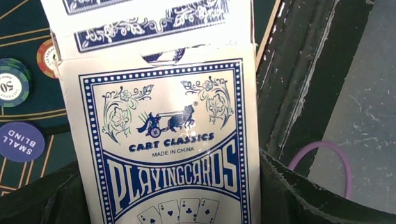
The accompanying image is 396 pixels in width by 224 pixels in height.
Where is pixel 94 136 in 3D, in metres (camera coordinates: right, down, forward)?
(-0.033, 0.008, 0.096)

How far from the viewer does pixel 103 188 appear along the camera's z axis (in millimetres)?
101

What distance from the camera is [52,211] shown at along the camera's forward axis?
0.262 feet

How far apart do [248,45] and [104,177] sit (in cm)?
6.5

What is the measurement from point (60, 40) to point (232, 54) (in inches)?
2.11

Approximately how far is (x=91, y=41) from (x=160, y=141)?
3.9cm

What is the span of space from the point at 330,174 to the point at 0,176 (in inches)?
15.37

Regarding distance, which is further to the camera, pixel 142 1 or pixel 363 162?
pixel 363 162

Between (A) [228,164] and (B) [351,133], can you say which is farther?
(B) [351,133]

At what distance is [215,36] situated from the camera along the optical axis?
96mm

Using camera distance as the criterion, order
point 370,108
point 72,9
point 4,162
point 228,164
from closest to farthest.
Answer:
1. point 72,9
2. point 228,164
3. point 4,162
4. point 370,108

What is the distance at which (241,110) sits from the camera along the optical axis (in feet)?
0.342

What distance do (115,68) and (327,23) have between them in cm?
32.7

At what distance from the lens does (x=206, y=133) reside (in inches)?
4.07

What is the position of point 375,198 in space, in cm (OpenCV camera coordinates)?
(24.5, 11.9, 41.5)

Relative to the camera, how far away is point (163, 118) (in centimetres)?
9.9

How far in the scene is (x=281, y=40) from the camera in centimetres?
34.7

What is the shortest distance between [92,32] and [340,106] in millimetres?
357

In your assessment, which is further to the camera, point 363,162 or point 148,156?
point 363,162

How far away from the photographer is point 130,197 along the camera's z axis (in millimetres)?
83

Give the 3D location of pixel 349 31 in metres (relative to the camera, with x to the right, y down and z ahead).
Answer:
(0.183, -0.098, 0.357)

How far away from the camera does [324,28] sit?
352mm

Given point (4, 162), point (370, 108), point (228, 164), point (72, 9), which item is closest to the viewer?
point (72, 9)
